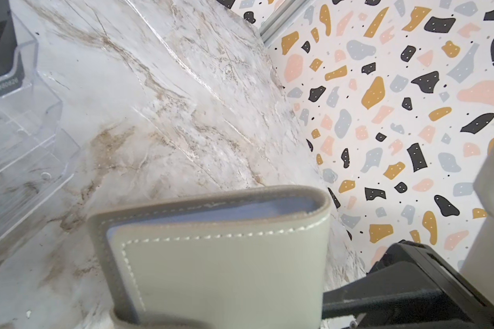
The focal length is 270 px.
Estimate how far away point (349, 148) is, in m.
0.642
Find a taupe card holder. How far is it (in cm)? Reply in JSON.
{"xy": [214, 265], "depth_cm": 8.5}
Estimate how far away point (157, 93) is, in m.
0.323
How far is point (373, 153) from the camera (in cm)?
61.1
